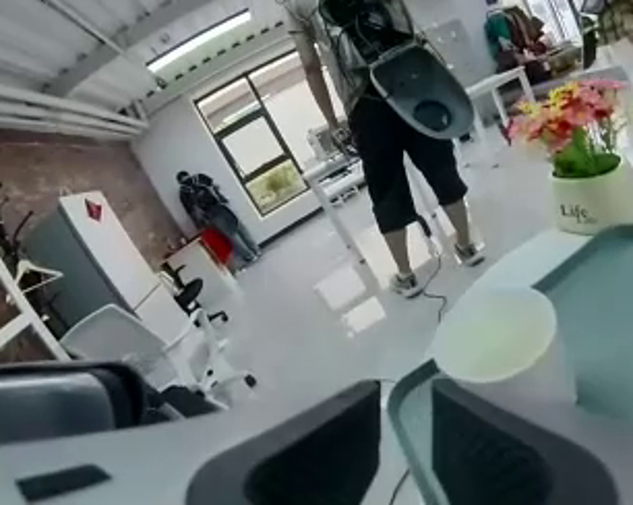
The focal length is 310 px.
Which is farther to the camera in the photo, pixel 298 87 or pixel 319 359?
pixel 298 87

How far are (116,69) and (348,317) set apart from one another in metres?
3.497

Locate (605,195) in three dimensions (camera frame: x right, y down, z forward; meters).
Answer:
(0.328, -0.063, 0.261)

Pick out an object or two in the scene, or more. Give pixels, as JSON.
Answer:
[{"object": "cup", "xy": [503, 334]}]

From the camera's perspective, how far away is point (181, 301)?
2803 mm

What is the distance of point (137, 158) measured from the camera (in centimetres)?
441.4

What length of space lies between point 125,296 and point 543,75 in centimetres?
553.7

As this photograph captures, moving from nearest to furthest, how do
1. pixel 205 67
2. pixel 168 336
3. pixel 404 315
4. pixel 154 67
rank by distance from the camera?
pixel 404 315 → pixel 168 336 → pixel 154 67 → pixel 205 67

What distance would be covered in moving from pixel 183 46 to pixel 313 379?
10.338 ft

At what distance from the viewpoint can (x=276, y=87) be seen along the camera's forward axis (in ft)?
13.952

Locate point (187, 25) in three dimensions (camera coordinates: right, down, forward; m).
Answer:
(-1.483, -2.327, 2.877)

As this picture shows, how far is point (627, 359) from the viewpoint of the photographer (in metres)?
0.163

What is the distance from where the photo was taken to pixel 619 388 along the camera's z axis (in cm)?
15.3

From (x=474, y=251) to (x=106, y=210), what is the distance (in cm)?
251.4

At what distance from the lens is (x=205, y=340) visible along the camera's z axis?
163.9 centimetres

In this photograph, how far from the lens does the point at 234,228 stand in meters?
4.073

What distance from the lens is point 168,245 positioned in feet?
13.896

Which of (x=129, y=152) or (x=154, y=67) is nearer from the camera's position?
(x=154, y=67)
